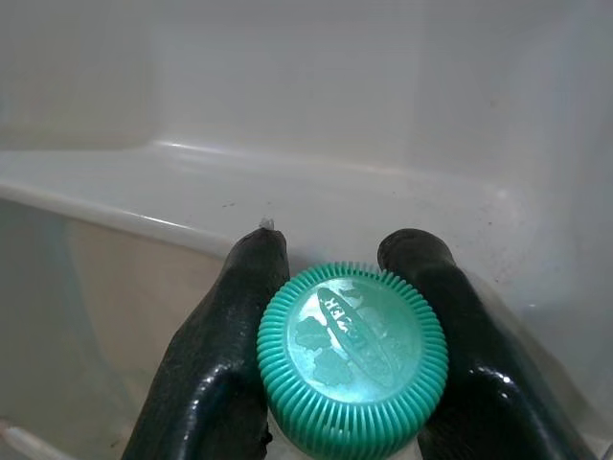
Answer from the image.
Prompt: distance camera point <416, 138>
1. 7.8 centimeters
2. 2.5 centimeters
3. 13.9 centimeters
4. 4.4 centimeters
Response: 3. 13.9 centimeters

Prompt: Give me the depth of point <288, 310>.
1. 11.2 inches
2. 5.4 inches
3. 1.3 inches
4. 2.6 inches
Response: 4. 2.6 inches

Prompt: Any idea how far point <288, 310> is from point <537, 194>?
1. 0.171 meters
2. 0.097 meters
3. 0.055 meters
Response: 2. 0.097 meters

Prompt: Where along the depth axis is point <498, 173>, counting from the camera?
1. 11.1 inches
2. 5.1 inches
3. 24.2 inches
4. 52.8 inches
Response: 2. 5.1 inches

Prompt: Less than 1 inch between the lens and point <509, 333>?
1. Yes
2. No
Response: 2. No

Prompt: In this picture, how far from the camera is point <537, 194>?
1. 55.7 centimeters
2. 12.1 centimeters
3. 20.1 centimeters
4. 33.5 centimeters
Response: 2. 12.1 centimeters

